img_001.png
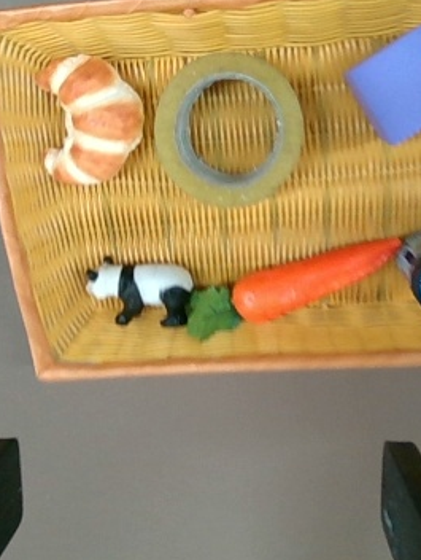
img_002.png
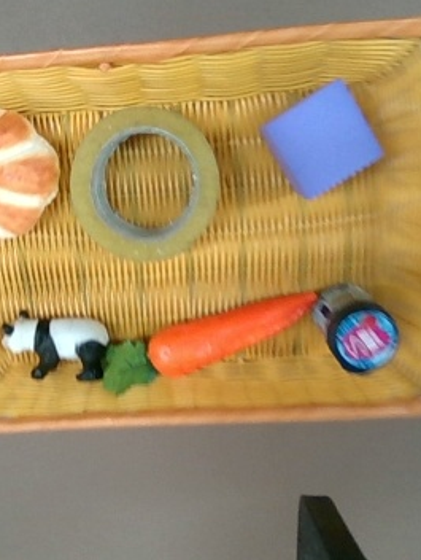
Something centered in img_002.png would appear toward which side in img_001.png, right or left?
right
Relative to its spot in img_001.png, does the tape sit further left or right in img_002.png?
left
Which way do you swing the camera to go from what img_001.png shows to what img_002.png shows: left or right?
right
